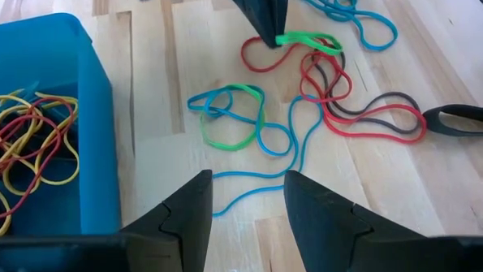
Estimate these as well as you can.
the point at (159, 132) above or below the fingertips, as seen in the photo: Above
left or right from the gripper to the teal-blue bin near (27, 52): Left
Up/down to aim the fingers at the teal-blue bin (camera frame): Up
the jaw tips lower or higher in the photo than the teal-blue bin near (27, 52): Lower
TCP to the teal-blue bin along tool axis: 0.119 metres
